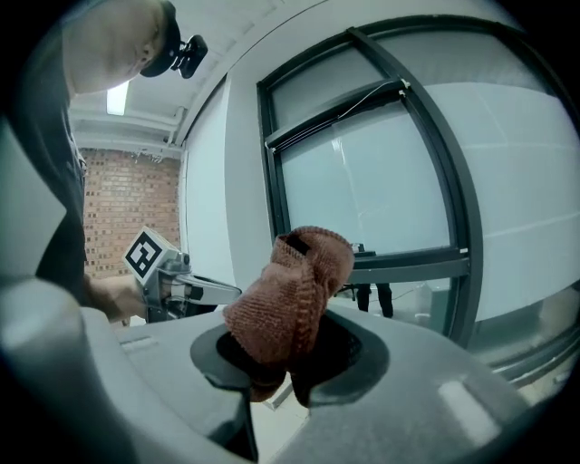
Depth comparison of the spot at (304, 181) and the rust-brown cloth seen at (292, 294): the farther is the spot at (304, 181).
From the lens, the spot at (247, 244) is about 69 cm away.
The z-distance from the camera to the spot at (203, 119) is 91 cm.
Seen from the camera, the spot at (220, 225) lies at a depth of 65 cm.
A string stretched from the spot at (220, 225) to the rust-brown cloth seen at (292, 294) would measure 69 cm.
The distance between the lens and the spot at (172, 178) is 139 cm.
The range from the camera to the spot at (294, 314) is 6 cm.
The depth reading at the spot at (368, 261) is 53 cm.
